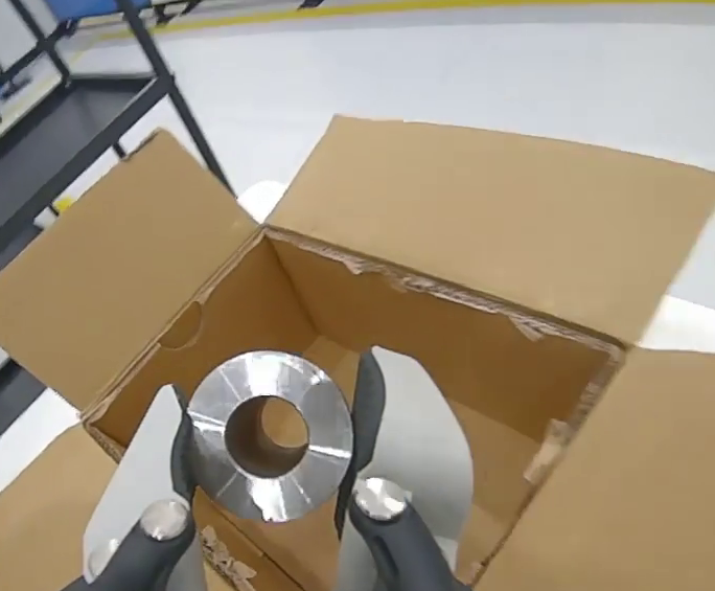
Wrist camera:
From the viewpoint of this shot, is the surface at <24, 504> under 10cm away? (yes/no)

No.

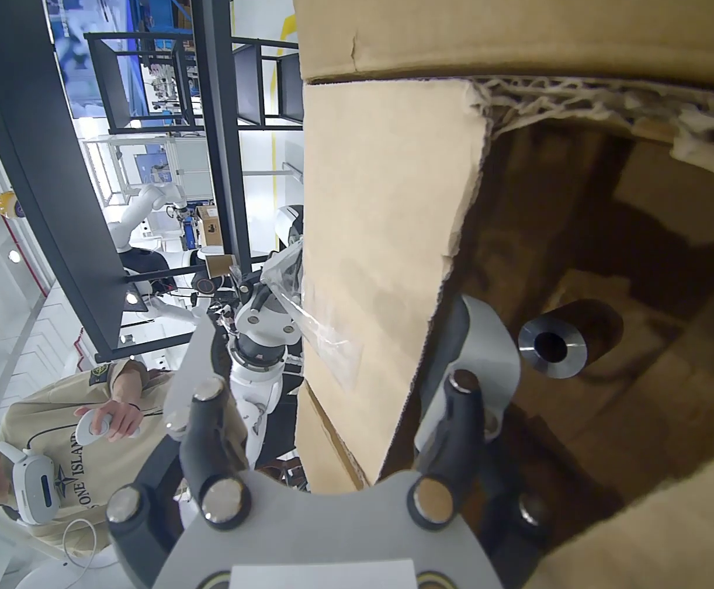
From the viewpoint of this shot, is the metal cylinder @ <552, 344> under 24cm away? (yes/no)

Yes.

